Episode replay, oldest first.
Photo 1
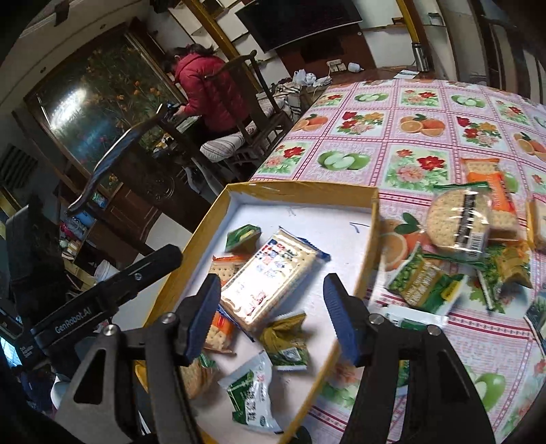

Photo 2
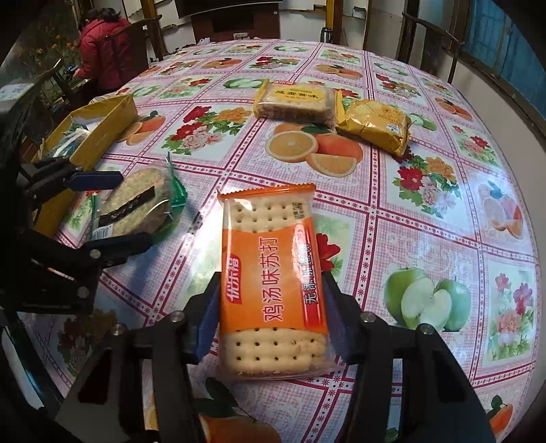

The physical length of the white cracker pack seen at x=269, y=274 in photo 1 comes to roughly 103 mm.
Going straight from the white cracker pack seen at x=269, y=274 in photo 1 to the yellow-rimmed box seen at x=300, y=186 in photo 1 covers 111 mm.
